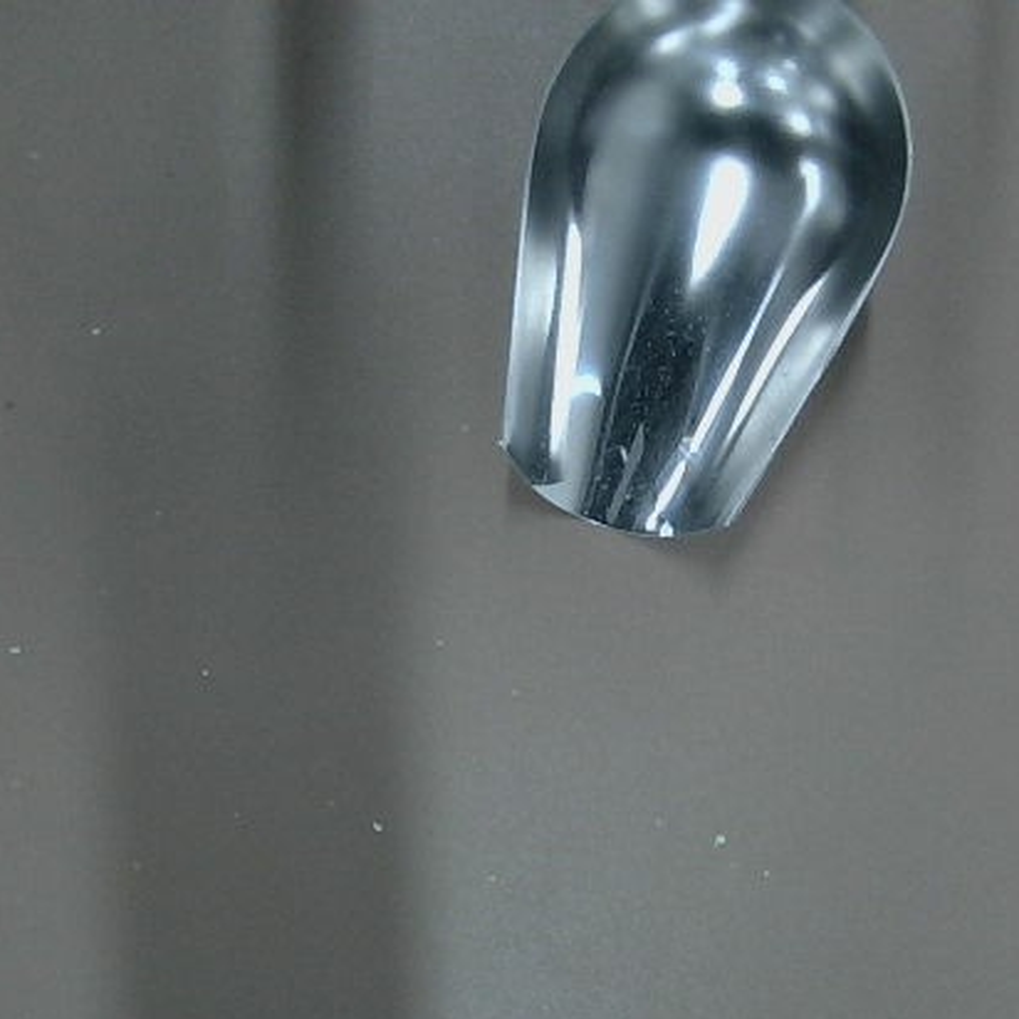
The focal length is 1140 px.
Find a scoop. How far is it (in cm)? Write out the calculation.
Location: (718, 179)
Edge pixels: (523, 243), (872, 282)
Apparent size = √((872 - 523)² + (282 - 243)²) = 351 px
Actual size ≈ 9.3 cm
Distance = focal length · actual size / apparent size = 1140 · 9.3 / 351 = 30.2 cm
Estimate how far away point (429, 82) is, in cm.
32.6
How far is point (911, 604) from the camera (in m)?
0.34
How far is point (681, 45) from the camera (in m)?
0.29
